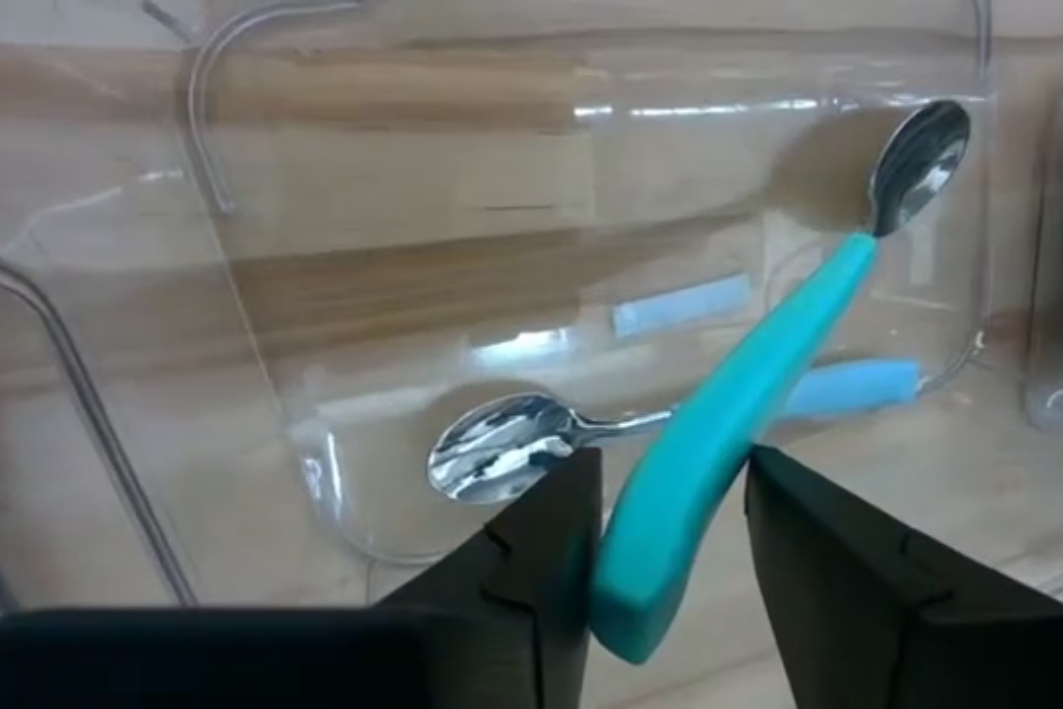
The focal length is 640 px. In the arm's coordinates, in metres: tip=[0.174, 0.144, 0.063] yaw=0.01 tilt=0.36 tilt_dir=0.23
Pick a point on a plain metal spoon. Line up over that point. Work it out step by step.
Plain metal spoon: pixel (500, 438)
Going straight down, the gripper lands at: (560, 358)
Gap right in the picture ≈ -0.019 m
Gap up in the picture ≈ -0.016 m
Picture right, in the arm's axes = (cos(yaw), sin(yaw)) = (cos(0.01), sin(0.01)) = (1.000, 0.010)
Picture up, in the arm's axes = (-sin(yaw), cos(yaw)) = (-0.010, 1.000)
Move = gap right × picture right + gap up × picture up = -0.019 × (1.000, 0.010) + (-0.016) × (-0.010, 1.000) = (-0.019, -0.016) m
Target = tip + move = (0.174, 0.144) + (-0.019, -0.016) = (0.155, 0.128) m
Distance to move = √((-0.019)² + (-0.016)²) = 0.025 m
Lined up before moving (within 0.02 m)? 0.025 ≥ 0.02, so no
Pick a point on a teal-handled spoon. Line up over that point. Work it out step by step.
Teal-handled spoon: pixel (774, 355)
Going straight down, the gripper lands at: (560, 358)
Gap right in the picture ≈ 0.017 m
Gap up in the picture ≈ 0.020 m
Picture right, in the arm's axes = (cos(yaw), sin(yaw)) = (cos(0.01), sin(0.01)) = (1.000, 0.010)
Picture up, in the arm's axes = (-sin(yaw), cos(yaw)) = (-0.010, 1.000)
Move = gap right × picture right + gap up × picture up = 0.017 × (1.000, 0.010) + 0.020 × (-0.010, 1.000) = (0.017, 0.020) m
Target = tip + move = (0.174, 0.144) + (0.017, 0.020) = (0.191, 0.164) m
Distance to move = √(0.017² + 0.020²) = 0.026 m
Lined up before moving (within 0.02 m)? 0.026 ≥ 0.02, so no
